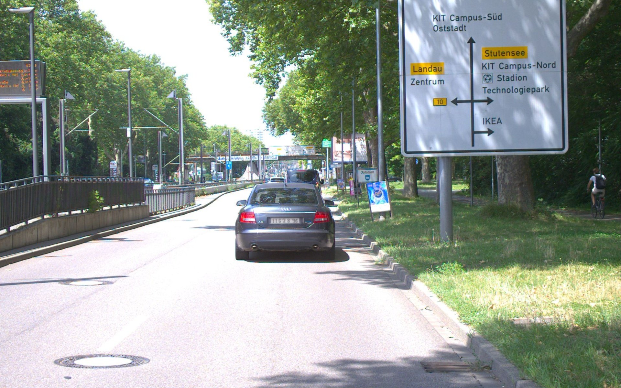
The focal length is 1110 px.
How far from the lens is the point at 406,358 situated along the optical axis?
9.63 metres

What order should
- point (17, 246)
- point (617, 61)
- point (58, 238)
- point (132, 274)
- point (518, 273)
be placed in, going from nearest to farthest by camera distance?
point (518, 273)
point (132, 274)
point (17, 246)
point (58, 238)
point (617, 61)

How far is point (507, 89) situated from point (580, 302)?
10.9 m

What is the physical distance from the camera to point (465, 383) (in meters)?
8.37

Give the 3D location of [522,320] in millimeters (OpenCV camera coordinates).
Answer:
(2011, 1220, 10406)

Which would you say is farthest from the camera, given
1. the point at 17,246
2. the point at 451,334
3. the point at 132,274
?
the point at 17,246

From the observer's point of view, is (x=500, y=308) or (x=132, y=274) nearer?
(x=500, y=308)

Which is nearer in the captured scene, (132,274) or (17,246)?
(132,274)

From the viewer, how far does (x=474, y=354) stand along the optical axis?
31.8 ft

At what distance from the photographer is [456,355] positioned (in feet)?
32.0

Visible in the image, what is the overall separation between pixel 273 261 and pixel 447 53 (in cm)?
546

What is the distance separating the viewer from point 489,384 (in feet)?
27.6

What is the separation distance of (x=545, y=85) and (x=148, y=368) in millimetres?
14431

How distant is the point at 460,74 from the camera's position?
21.9 meters

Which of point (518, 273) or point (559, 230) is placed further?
point (559, 230)

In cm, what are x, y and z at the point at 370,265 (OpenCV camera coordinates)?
(109, 132, 1951)

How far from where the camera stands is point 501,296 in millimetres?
12584

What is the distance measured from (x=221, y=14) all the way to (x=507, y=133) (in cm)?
5628

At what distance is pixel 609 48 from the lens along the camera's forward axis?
159ft

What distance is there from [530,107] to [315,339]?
40.5 ft

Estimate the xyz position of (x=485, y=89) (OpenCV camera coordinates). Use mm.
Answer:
(3481, -1965, 21821)

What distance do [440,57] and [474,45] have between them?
711 mm

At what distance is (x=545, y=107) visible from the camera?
71.3 feet
